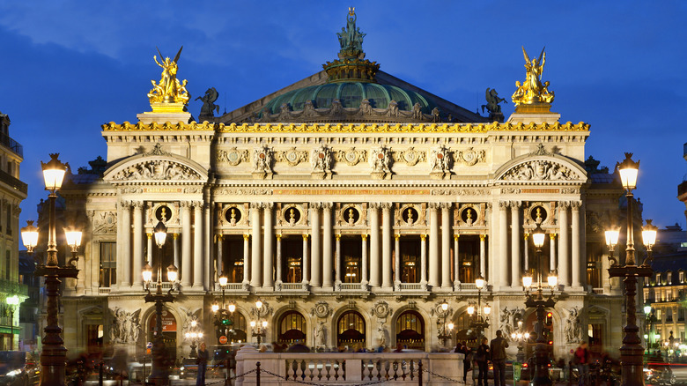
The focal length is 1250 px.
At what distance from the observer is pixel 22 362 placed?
5803 centimetres

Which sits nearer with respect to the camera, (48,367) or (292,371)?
(48,367)

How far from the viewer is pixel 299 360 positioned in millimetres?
50250

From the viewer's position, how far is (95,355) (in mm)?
67000

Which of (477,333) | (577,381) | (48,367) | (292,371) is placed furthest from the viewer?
(477,333)

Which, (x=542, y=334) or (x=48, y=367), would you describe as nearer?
(x=48, y=367)

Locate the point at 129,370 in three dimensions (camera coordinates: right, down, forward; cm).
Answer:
(-1126, 932, 6569)

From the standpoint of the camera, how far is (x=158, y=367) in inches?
1793

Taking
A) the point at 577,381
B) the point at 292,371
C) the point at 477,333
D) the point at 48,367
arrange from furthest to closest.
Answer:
the point at 477,333
the point at 577,381
the point at 292,371
the point at 48,367

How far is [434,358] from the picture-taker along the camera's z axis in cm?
4941

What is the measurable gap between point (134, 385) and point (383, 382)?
1543 centimetres

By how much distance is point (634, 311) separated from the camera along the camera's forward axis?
138ft

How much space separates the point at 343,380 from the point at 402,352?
5083 mm

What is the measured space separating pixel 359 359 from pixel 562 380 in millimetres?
19175

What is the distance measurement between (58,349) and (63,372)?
3.63 ft

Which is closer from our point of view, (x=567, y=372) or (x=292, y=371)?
(x=292, y=371)

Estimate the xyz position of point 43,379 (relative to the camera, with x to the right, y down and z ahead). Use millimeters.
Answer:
(-9622, 5976, 40125)

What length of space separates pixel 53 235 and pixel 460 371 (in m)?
17.4

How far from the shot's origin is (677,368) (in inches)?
2576

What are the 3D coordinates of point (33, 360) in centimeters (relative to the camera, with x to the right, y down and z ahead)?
(-1665, 900, 6706)

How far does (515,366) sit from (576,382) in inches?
174

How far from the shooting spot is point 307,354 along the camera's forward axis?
161ft

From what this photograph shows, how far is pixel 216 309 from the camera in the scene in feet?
257
